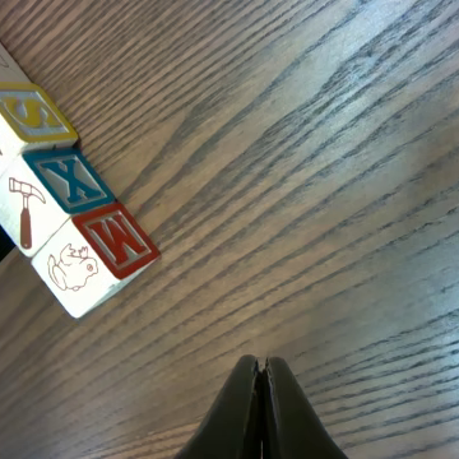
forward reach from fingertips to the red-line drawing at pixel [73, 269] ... 6 cm
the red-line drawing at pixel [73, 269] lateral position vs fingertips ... 7 cm left
